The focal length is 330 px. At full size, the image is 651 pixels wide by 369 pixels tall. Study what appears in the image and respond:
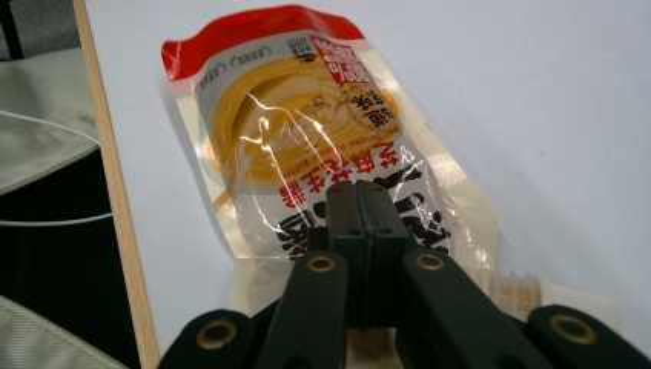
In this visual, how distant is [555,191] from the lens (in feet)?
0.398

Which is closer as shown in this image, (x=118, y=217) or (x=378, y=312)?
(x=378, y=312)

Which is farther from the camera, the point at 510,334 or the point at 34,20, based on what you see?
the point at 34,20

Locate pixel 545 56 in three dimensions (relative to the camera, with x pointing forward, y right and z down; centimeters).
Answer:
(14.9, 9.9, -5.8)

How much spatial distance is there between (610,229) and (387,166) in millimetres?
80

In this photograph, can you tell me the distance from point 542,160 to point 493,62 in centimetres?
5.2

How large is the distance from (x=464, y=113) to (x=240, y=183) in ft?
0.312

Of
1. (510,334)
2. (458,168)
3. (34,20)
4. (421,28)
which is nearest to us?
(510,334)

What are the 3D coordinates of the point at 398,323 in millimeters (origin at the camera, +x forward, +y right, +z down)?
(76, 17, 32)

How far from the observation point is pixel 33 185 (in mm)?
168

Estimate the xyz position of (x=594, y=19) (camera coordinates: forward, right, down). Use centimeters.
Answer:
(15.7, 12.8, -7.8)

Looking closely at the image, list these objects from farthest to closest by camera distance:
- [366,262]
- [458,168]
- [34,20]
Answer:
[34,20], [458,168], [366,262]

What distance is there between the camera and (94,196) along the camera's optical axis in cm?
16.9

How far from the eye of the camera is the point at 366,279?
7.6cm

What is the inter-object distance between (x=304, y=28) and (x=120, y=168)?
0.098 m

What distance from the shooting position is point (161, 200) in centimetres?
13.0

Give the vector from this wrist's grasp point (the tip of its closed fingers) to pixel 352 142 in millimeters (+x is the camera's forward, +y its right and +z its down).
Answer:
(4, 1, -21)

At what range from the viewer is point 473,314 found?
2.10 inches

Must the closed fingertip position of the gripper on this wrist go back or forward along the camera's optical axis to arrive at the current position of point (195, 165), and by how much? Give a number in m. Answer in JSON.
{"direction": "forward", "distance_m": 0.023}

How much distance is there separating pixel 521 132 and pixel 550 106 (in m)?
0.019

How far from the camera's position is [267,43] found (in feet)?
0.446

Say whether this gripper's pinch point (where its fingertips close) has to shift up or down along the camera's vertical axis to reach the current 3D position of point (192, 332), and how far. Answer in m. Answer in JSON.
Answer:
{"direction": "down", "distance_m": 0.017}

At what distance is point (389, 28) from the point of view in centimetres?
16.3

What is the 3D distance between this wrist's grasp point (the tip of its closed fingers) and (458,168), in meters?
0.040

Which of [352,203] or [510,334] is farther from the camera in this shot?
[352,203]

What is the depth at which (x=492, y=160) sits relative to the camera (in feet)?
0.421

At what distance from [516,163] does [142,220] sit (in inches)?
5.70
